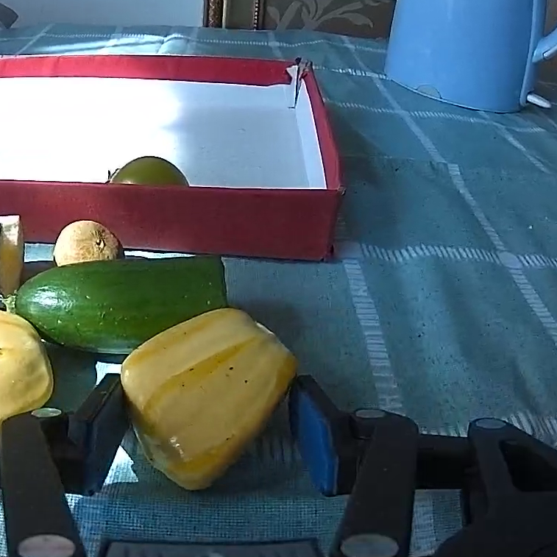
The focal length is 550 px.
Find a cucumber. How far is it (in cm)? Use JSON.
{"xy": [93, 305], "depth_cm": 17.3}
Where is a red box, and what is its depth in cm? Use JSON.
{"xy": [52, 112], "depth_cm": 35.9}
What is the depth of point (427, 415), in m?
0.169
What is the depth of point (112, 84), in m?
0.382
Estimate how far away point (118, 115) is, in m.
0.360
